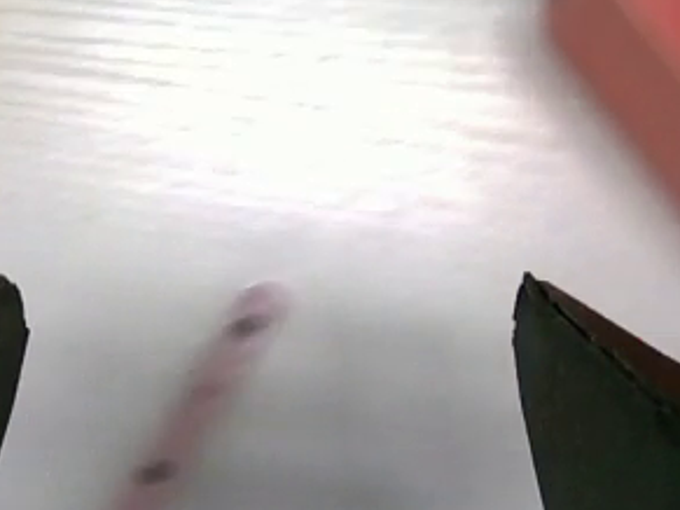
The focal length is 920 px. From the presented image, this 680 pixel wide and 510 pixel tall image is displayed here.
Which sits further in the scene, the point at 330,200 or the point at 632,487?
the point at 330,200

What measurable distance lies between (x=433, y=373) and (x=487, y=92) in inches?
3.13

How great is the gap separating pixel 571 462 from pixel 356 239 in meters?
0.140

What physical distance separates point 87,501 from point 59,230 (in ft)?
0.248

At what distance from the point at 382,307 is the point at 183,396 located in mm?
60

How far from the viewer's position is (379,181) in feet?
0.839

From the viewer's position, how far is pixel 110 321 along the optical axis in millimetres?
254

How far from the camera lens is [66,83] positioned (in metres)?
0.252

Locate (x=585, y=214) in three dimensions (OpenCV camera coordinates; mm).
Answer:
(68, -12, 258)

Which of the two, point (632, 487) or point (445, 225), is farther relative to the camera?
point (445, 225)

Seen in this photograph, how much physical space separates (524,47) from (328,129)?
2.35 inches

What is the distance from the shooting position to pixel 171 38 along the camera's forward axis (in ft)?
0.830

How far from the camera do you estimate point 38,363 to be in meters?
0.254

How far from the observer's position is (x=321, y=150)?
0.836 ft

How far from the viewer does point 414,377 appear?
257 millimetres

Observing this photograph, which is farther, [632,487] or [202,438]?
[202,438]

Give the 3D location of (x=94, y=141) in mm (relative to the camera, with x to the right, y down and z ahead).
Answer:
(-69, -32, 253)

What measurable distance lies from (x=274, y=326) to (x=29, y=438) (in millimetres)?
75

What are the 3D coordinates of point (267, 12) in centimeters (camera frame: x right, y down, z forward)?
(-2.0, -6.8, 25.3)

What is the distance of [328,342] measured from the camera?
256 millimetres

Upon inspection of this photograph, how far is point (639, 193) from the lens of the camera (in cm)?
25.8
